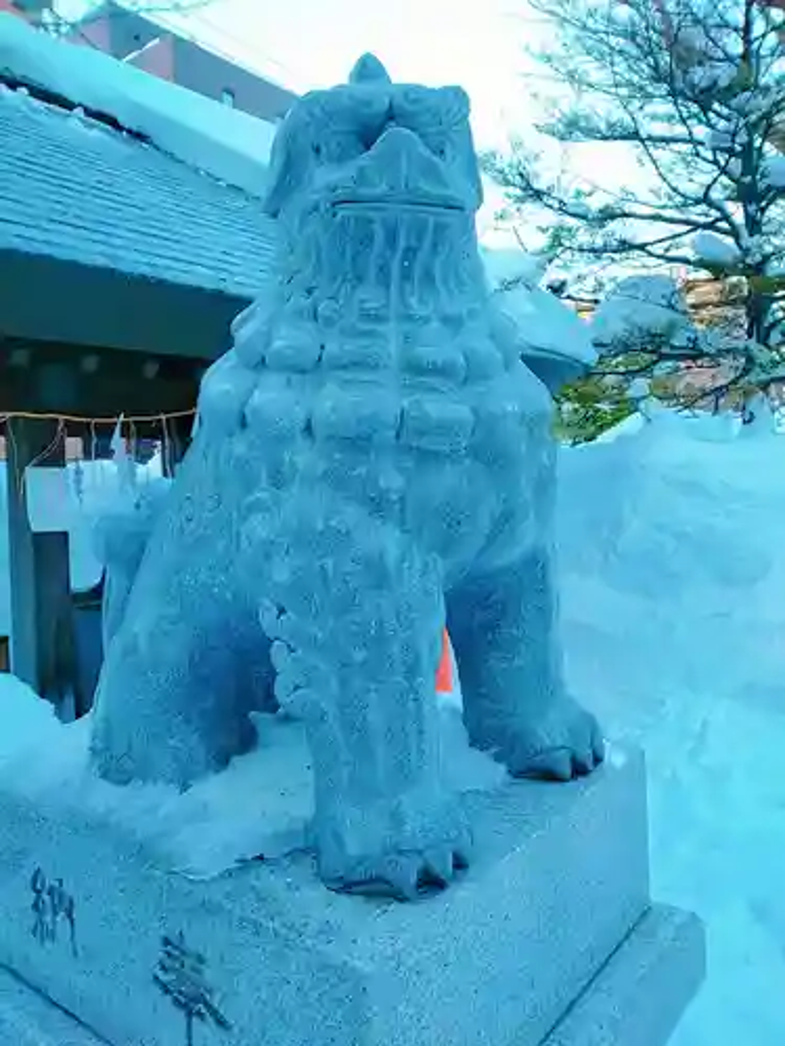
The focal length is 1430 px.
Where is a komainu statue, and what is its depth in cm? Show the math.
Position in the image: (356, 509)
Opposite edges: (331, 885), (388, 76)
Size in pixels = sqrt((388 - 331)**2 + (885 - 76)**2) = 811 px
Physical size ~ 100.0 cm
Distance = focal length * physical size / size in pixels = 1430 * 100.0 / 811 = 176.3 cm
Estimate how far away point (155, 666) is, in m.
1.918
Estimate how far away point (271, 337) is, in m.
1.791
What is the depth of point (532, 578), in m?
1.953
